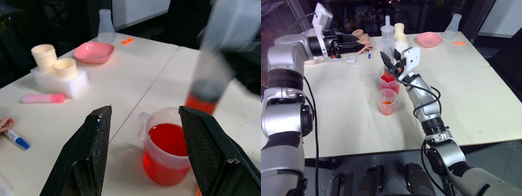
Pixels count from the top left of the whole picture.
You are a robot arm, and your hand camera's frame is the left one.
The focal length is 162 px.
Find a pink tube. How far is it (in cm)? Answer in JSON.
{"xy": [43, 98], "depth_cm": 46.4}
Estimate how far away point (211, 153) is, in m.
0.065
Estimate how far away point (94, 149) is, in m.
0.064
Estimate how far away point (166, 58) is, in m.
0.668
